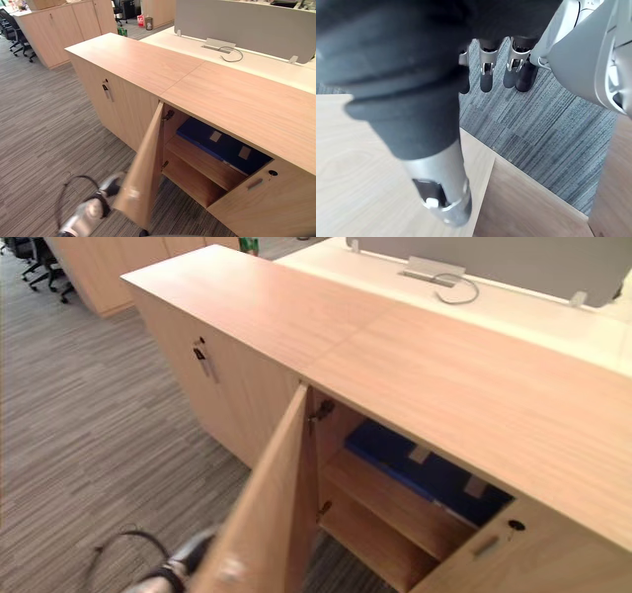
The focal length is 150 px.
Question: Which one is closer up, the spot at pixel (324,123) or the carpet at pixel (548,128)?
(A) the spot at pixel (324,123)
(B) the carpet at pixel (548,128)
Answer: (A) the spot at pixel (324,123)

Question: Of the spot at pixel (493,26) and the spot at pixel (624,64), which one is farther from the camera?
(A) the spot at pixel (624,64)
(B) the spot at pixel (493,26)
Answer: (A) the spot at pixel (624,64)

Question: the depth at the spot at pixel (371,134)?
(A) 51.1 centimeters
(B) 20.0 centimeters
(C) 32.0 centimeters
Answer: (C) 32.0 centimeters

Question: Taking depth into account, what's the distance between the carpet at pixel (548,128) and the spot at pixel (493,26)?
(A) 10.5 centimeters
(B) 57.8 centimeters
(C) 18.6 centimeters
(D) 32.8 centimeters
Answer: (B) 57.8 centimeters

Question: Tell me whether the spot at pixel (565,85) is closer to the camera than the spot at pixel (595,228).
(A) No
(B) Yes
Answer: (B) Yes

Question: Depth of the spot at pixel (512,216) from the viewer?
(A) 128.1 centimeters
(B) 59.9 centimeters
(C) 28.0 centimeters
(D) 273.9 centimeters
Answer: (B) 59.9 centimeters

